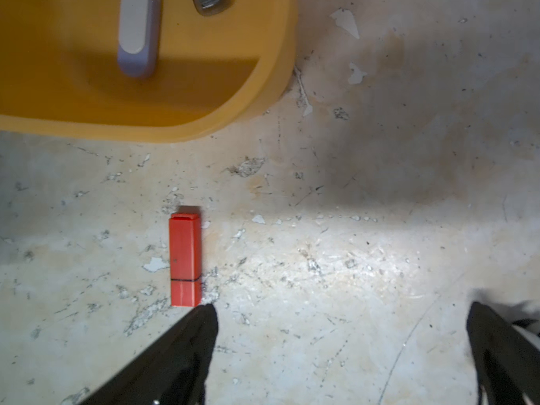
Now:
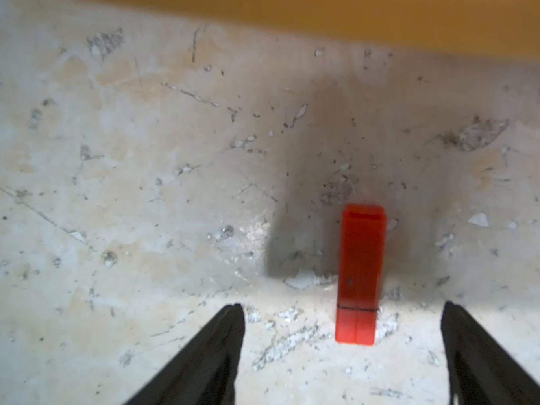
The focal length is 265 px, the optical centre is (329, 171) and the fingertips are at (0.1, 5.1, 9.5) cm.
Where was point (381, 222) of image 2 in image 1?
[194, 222]
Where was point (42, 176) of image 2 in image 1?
out of view
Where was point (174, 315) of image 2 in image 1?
[71, 296]
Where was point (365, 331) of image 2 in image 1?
[189, 297]
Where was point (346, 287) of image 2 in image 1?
[174, 265]
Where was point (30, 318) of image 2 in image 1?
out of view
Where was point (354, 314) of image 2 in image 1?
[181, 285]
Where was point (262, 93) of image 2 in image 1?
[124, 147]
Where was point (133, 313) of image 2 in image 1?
[42, 296]
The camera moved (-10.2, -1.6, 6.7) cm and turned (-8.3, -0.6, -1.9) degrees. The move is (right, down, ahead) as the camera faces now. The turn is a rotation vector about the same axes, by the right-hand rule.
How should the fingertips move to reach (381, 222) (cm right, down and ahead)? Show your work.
In image 1: (194, 222)
Lens distortion: small
Without the rotation = (194, 222) rotated by (8.3, 0.6, 1.9) degrees = (199, 179)
Parallax in x = 199 − 381 = -182 px
Pixels from centre = 199 − 329 = -130 px
Depth = (focal length × move right − pixels from centre × move ahead) / parallax = (265 × (-10.2) − (-130) × 6.7) / (-182) = (-2703 − (-871)) / (-182) = -1832 / (-182) = 10.1 cm
Right of the camera = (x − centre x) × depth / focal length = (381 − 329) × 10.1 / 265 = 2.0 cm
Down from the camera = (y − centre y) × depth / focal length = (222 − 171) × 10.1 / 265 = 1.9 cm
Offset = (right, down, depth) − fingertips = (2.0, 1.9, 10.1) − (0.1, 5.1, 9.5) = (1.9, -3.2, 0.6) cm
Between the fingers? no
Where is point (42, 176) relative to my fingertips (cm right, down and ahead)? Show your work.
In image 1: out of view, so can't triangulate
Estimated depth ≈ 10.8 cm
Right of the camera = (x − centre x) × depth / focal length = (42 − 329) × 10.8 / 265 = -11.7 cm
Down from the camera = (y − centre y) × depth / focal length = (176 − 171) × 10.8 / 265 = 0.2 cm
Offset = (right, down, depth) − fingertips = (-11.7, 0.2, 10.8) − (0.1, 5.1, 9.5) = (-11.8, -4.9, 1.3) cm
Between the fingers? no
